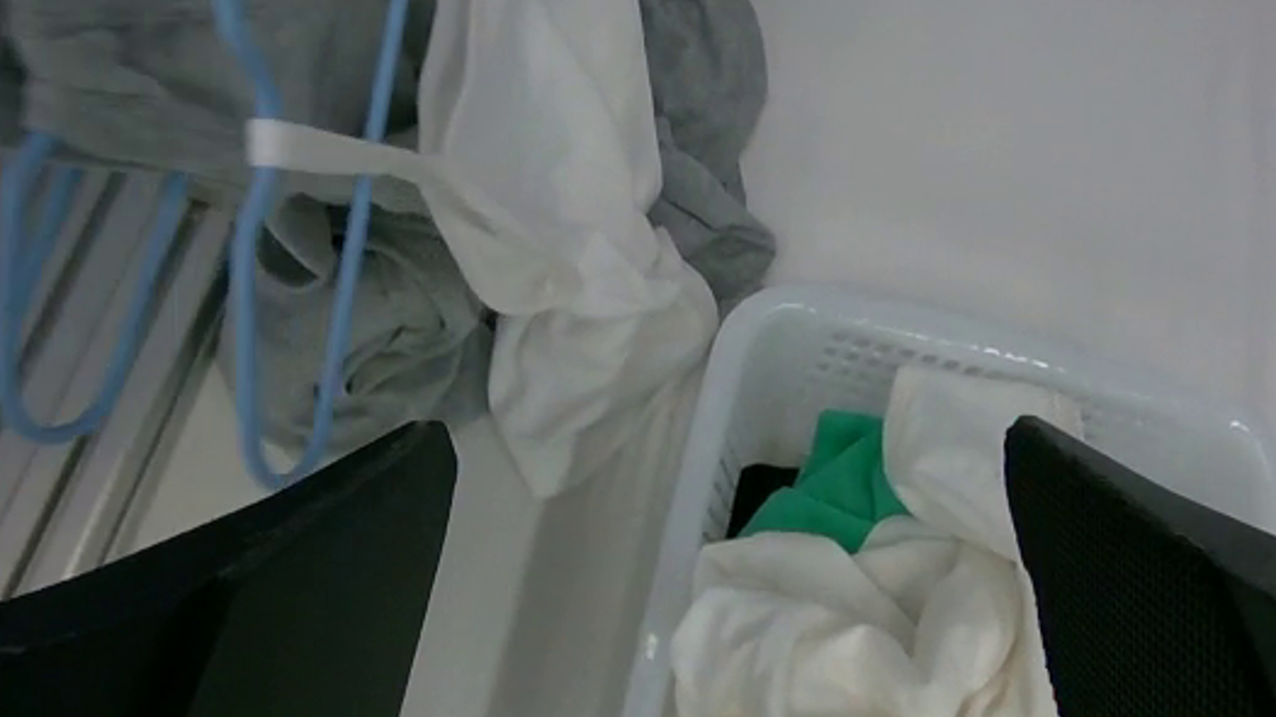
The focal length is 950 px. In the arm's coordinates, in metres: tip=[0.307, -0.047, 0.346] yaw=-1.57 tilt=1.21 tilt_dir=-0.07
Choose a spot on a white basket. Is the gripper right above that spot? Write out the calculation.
White basket: at (803, 353)
Going straight down, the gripper lands at: (604, 581)
Error right in the picture ≈ 0.077 m
Error up in the picture ≈ 0.092 m
Picture right, in the arm's axes = (cos(yaw), sin(yaw)) = (cos(-1.57), sin(-1.57)) = (0.001, -1.000)
Picture up, in the arm's axes = (-sin(yaw), cos(yaw)) = (1.000, 0.001)
Move = error right * picture right + error up * picture up = 0.077 * (0.001, -1.000) + 0.092 * (1.000, 0.001) = (0.092, -0.077) m
New position = tip + move = (0.307, -0.047) + (0.092, -0.077) = (0.399, -0.124) m
Length of the move = sqrt(0.092^2 + (-0.077)^2) = 0.120 m
Lined up (within 0.02 m)? 0.120 >= 0.02, so no
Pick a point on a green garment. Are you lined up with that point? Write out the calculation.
Green garment: at (839, 499)
Going straight down, the gripper lands at: (604, 581)
Error right in the picture ≈ 0.097 m
Error up in the picture ≈ 0.032 m
Picture right, in the arm's axes = (cos(yaw), sin(yaw)) = (cos(-1.57), sin(-1.57)) = (0.001, -1.000)
Picture up, in the arm's axes = (-sin(yaw), cos(yaw)) = (1.000, 0.001)
Move = error right * picture right + error up * picture up = 0.097 * (0.001, -1.000) + 0.032 * (1.000, 0.001) = (0.032, -0.097) m
New position = tip + move = (0.307, -0.047) + (0.032, -0.097) = (0.339, -0.144) m
Length of the move = sqrt(0.032^2 + (-0.097)^2) = 0.102 m
Lined up (within 0.02 m)? 0.102 >= 0.02, so no
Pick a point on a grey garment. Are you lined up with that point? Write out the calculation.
Grey garment: at (706, 49)
Going straight down, the gripper lands at: (604, 581)
Error right in the picture ≈ 0.043 m
Error up in the picture ≈ 0.293 m
Picture right, in the arm's axes = (cos(yaw), sin(yaw)) = (cos(-1.57), sin(-1.57)) = (0.001, -1.000)
Picture up, in the arm's axes = (-sin(yaw), cos(yaw)) = (1.000, 0.001)
Move = error right * picture right + error up * picture up = 0.043 * (0.001, -1.000) + 0.293 * (1.000, 0.001) = (0.293, -0.043) m
New position = tip + move = (0.307, -0.047) + (0.293, -0.043) = (0.600, -0.090) m
Length of the move = sqrt(0.293^2 + (-0.043)^2) = 0.296 m
Lined up (within 0.02 m)? 0.296 >= 0.02, so no
